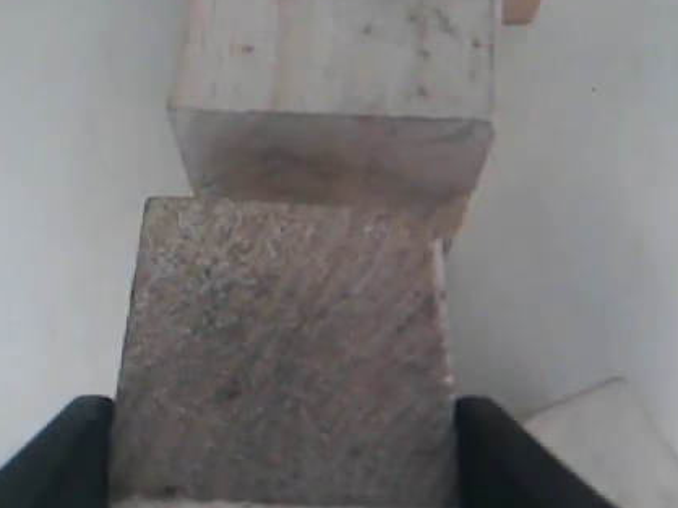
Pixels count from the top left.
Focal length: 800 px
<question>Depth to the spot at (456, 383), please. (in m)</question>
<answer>0.189</answer>
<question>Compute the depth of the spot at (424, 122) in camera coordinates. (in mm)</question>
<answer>142</answer>
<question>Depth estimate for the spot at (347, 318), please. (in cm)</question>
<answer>11.3</answer>
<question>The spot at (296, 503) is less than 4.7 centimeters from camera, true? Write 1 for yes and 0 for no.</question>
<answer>0</answer>
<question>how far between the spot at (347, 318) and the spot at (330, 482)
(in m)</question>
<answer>0.027</answer>
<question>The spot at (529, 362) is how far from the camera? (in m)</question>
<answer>0.191</answer>
